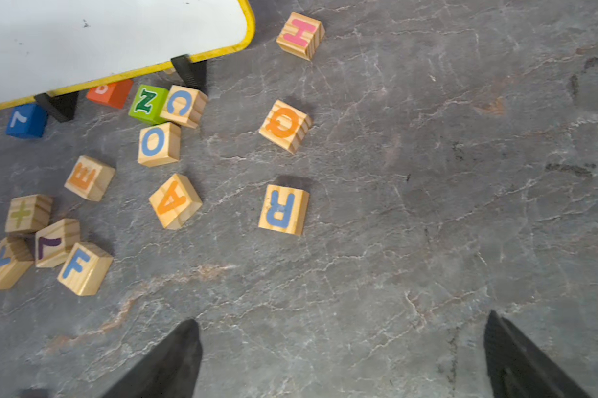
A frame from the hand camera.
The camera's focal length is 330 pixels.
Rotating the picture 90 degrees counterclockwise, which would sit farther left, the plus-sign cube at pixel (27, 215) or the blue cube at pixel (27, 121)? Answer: the blue cube
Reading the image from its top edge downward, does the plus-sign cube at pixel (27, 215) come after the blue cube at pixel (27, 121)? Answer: yes
